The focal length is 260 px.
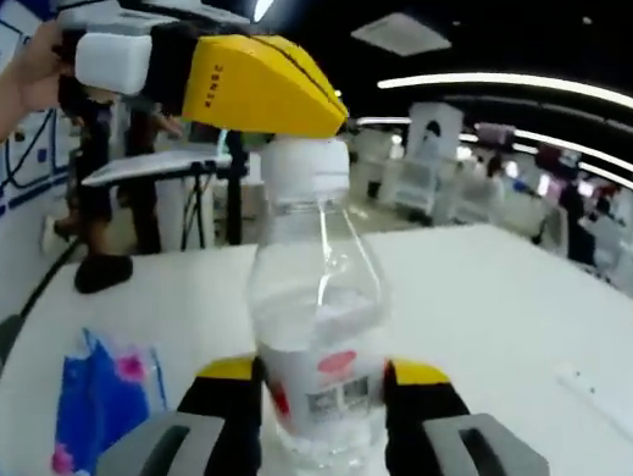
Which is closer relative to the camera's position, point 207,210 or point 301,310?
point 301,310

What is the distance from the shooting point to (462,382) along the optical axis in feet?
0.609

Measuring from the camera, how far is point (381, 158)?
15.670 ft

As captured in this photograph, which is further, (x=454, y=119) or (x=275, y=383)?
(x=454, y=119)

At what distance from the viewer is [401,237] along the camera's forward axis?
55.8 cm

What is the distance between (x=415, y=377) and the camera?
0.270ft

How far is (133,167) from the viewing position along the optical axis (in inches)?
13.44

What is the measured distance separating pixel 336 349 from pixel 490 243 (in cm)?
69.0

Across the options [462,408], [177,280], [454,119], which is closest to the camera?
[462,408]

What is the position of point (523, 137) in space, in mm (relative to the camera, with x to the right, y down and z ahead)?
(3811, -1897, 3376)

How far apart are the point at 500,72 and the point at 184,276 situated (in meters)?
4.156

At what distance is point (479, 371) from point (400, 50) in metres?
3.741

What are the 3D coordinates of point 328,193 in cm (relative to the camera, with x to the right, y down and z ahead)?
(0.4, -1.4, 8.2)

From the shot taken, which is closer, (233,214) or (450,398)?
(450,398)

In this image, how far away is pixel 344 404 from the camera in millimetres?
81

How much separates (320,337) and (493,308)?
34.9cm

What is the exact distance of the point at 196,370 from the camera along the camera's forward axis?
0.600ft

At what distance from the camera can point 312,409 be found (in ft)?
0.261

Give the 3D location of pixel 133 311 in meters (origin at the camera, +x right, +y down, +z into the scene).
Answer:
(-0.209, 0.083, 0.233)

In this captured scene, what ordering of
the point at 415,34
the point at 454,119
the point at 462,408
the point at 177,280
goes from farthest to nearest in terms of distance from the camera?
the point at 454,119 > the point at 415,34 > the point at 177,280 > the point at 462,408

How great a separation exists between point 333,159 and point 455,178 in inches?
110.14

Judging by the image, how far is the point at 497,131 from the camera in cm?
245.6

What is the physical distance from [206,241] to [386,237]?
1.347m
